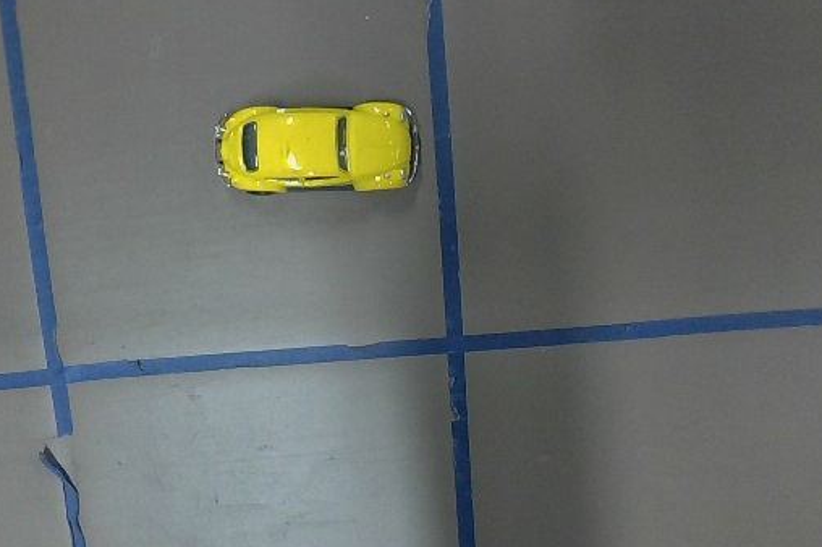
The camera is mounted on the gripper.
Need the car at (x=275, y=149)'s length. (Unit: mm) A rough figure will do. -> around 114 mm
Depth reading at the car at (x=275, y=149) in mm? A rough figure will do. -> around 402 mm
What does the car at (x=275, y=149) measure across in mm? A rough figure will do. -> around 43 mm
